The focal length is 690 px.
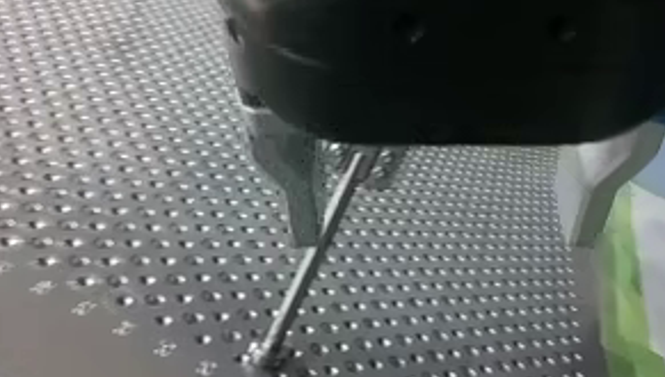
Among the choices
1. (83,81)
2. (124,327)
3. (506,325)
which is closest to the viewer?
(124,327)

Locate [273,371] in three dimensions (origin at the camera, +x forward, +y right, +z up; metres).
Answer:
(0.323, -0.027, -0.084)

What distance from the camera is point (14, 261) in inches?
12.70

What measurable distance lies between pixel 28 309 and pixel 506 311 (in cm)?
28.4

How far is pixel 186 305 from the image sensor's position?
1.114 feet

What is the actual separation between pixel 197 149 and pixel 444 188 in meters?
0.216

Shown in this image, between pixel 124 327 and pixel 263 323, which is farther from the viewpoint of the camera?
pixel 263 323

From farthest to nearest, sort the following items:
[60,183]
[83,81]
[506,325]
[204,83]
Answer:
1. [204,83]
2. [83,81]
3. [506,325]
4. [60,183]

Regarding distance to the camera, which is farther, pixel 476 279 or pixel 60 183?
pixel 476 279

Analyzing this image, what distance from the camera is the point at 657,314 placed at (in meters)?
0.537

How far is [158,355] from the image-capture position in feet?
1.004

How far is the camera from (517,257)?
1.723 feet

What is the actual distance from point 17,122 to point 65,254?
0.403ft

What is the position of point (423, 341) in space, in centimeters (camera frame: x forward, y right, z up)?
(38.4, 5.1, -8.6)

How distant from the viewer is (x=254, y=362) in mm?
323

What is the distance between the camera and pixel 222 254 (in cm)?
38.4

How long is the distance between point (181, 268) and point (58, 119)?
145mm

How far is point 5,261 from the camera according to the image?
321 mm

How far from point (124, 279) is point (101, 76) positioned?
22.6cm

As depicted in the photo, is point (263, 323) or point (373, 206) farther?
point (373, 206)

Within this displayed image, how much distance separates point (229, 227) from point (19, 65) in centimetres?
19.4

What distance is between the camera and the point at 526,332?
434mm

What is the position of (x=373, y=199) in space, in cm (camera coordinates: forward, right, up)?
(51.3, 3.0, -0.8)
